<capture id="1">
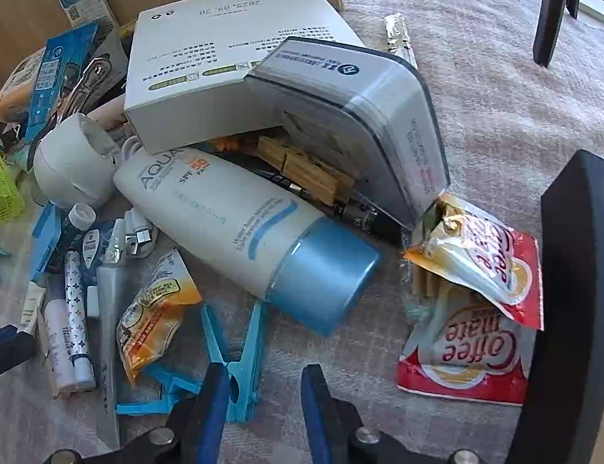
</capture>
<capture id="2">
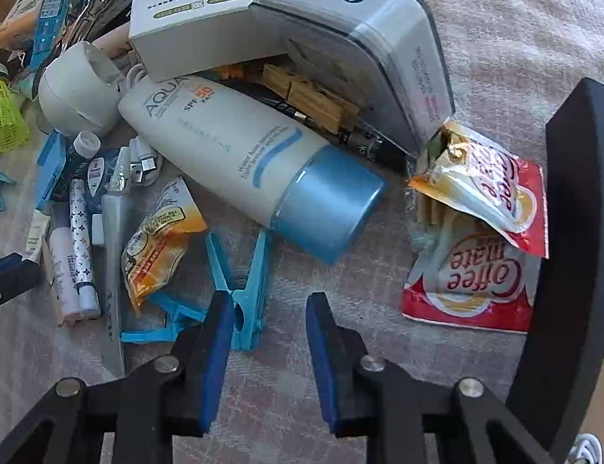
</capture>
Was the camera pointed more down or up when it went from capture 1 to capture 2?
down
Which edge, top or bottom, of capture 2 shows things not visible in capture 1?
bottom
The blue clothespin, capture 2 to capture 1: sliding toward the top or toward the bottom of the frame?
toward the bottom
